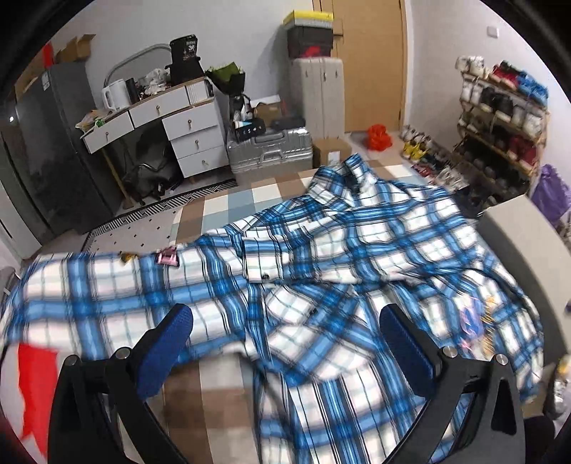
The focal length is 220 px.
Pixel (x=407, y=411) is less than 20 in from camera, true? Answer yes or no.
Yes.
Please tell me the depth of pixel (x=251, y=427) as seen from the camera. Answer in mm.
193 mm.
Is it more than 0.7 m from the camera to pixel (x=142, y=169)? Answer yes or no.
Yes.
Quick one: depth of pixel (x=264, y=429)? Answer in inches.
7.3 in.
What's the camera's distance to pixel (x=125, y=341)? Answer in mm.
159 mm.
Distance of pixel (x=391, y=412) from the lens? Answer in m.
0.182 m.
